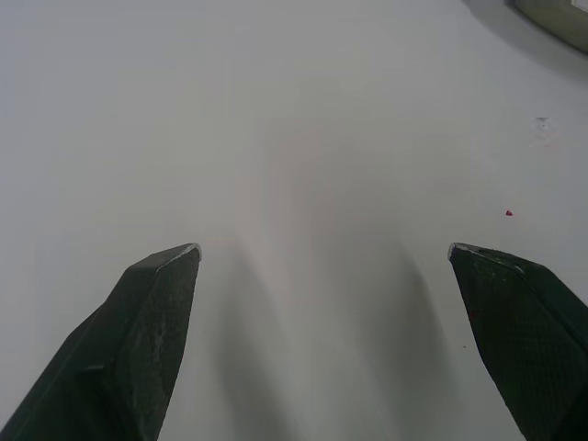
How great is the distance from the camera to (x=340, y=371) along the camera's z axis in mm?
102

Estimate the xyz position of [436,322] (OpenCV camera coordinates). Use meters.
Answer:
(0.040, 0.029, 0.102)

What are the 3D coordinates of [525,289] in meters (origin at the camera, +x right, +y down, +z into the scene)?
(0.044, 0.014, 0.069)

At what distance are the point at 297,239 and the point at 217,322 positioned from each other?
36mm

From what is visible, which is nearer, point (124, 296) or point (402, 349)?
point (124, 296)

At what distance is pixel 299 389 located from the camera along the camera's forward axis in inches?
3.99

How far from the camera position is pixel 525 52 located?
13.4 centimetres

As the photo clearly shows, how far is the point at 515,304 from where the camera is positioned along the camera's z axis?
0.072 m

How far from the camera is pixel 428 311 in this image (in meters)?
0.103

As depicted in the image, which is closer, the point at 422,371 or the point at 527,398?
the point at 527,398

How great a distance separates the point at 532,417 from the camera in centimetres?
6.6

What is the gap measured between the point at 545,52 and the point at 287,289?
129 mm

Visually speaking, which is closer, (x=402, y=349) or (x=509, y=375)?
(x=509, y=375)

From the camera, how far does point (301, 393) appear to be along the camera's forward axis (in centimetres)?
10.1

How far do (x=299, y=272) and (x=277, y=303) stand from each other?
0.012m

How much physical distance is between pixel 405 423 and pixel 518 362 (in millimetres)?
39

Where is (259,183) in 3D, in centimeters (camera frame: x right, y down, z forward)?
(-1.3, -1.2, 12.5)

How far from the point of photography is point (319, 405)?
99 millimetres

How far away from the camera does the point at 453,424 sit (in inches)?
3.57

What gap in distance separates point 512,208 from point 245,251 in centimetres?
8.4

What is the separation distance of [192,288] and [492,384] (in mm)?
81
